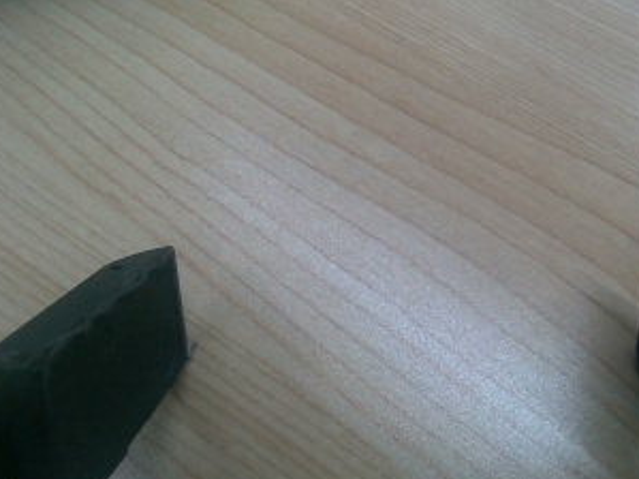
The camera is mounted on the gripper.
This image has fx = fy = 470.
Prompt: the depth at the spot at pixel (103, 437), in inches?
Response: 2.6 inches.

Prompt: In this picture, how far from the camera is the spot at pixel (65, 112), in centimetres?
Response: 13.2 centimetres.

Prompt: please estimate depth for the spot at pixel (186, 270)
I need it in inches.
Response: 4.2 inches.

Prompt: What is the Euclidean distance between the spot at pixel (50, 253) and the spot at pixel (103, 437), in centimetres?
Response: 6.1 centimetres.

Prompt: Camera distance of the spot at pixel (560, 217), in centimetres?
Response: 10.4 centimetres.

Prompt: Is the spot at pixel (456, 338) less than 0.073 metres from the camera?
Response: No.

